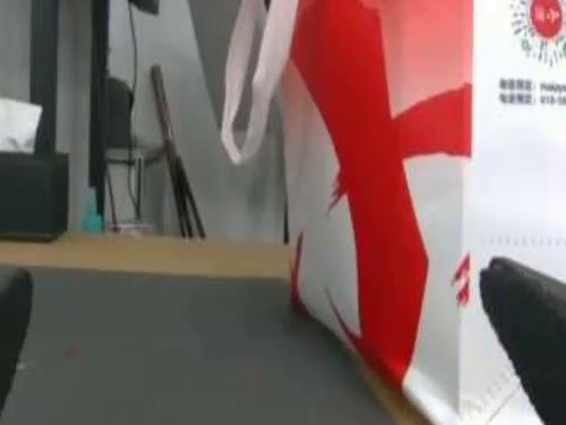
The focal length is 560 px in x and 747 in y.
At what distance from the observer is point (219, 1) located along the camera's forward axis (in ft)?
6.193

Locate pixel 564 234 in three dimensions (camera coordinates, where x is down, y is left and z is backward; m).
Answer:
(0.009, -0.159, -0.341)

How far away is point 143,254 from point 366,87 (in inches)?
19.06

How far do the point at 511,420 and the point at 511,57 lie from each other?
155mm

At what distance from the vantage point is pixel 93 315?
504 millimetres

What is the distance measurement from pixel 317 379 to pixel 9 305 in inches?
13.05

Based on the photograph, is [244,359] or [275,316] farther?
[275,316]

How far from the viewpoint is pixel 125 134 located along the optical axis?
208.6 cm

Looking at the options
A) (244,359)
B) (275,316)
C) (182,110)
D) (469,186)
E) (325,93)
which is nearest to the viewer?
(469,186)

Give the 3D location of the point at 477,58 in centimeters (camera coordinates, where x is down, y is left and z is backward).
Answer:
(-6.4, -10.6, -32.4)

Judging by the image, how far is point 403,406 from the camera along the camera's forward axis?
1.264ft

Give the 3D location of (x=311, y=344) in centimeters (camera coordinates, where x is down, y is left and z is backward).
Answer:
(8.5, -2.3, -48.4)

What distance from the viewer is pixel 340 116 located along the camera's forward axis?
36.6 centimetres

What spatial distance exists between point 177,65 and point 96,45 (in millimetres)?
1606

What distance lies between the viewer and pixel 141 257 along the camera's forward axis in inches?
29.10

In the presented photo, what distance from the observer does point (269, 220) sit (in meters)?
3.016

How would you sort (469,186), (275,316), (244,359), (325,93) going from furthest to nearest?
(275,316)
(244,359)
(325,93)
(469,186)

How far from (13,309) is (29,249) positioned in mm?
679

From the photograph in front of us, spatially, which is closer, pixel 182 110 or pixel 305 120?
pixel 305 120

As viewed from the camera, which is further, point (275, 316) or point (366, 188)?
point (275, 316)

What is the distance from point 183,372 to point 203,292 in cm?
20.5

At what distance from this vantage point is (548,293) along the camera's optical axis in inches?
4.30

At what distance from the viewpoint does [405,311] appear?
344 millimetres
